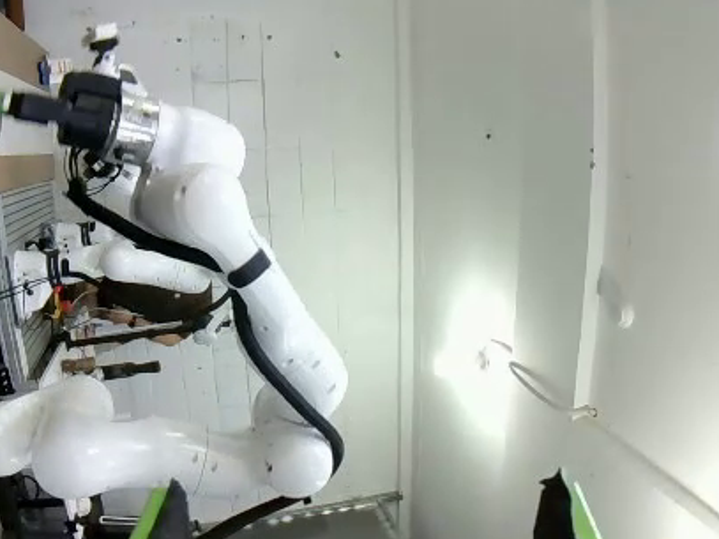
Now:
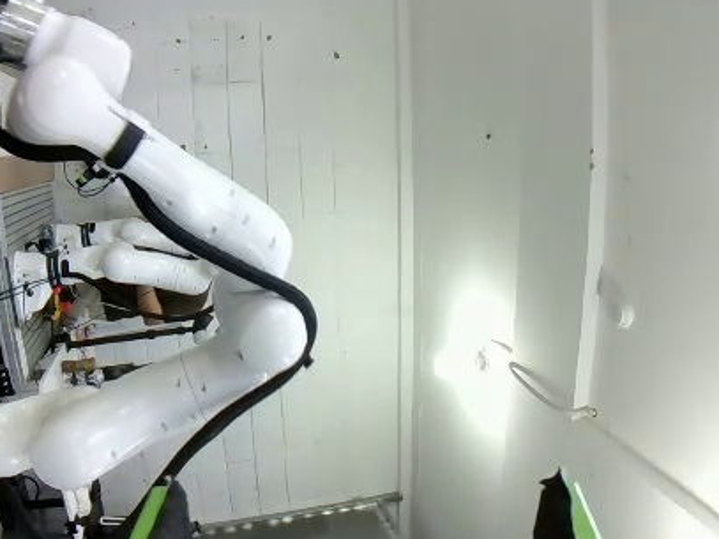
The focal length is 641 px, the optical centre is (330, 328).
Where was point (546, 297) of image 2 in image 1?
[546, 297]
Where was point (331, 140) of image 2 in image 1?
[331, 139]
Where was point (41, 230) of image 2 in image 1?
[41, 229]
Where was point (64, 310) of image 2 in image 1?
[64, 309]
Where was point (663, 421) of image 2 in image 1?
[663, 420]
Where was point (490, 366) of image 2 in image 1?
[490, 365]
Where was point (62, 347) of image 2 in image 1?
[62, 346]
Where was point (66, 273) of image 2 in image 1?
[66, 272]
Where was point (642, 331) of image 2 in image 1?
[641, 331]
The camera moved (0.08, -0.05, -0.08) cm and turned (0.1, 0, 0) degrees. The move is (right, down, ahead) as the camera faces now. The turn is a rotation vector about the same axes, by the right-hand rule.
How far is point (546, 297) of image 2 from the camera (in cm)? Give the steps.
Match in image 1: (546, 297)
Lens distortion: too large to triangulate
Depth ~ 275.5 cm
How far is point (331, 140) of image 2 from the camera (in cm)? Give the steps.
Match in image 1: (331, 139)
Lens distortion: small
With the camera's turn undone = (331, 139) rotated by (-0.1, 0, 0) degrees = (331, 140)
Disparity in x = 331 - 331 = 0 px, too small to triangulate
Depth ~ 361.9 cm
